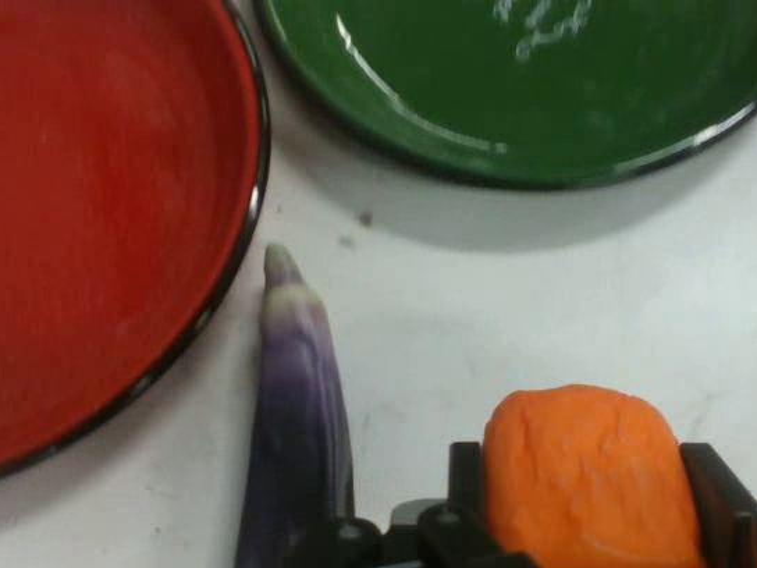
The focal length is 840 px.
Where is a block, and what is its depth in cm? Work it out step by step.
Position in the image: (587, 482)
Edge pixels: (486, 505), (691, 497)
Apparent size = √((691 − 486)² + (505 − 497)²) = 205 px
Physical size ≈ 3.9 cm
Depth = focal length × physical size / apparent size = 840 × 3.9 / 205 = 16.0 cm
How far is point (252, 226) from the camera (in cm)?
27.8
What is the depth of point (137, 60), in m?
0.320
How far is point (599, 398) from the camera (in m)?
0.179
